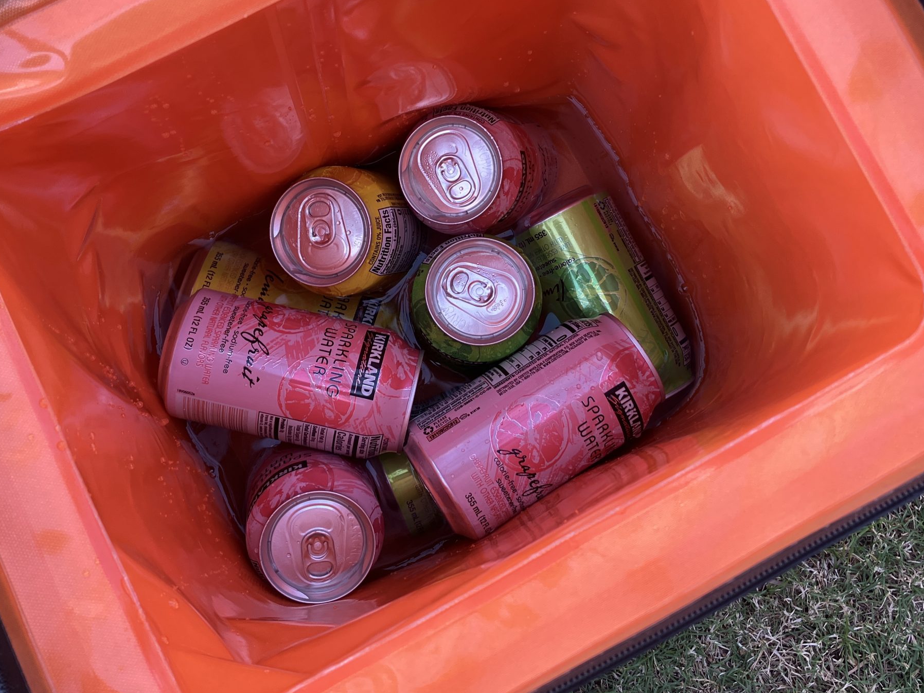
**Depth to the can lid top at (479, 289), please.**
Around 49.0 cm.

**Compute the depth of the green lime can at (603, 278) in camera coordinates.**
Around 51.0 cm.

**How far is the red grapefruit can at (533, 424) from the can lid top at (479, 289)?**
approx 7.3 cm

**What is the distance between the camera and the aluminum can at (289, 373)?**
46.5 cm from the camera.

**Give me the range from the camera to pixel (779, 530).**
Roughly 37.2 cm from the viewpoint.

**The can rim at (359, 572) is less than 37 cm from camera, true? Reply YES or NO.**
NO

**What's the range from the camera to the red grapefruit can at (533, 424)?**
Its depth is about 45.2 cm.

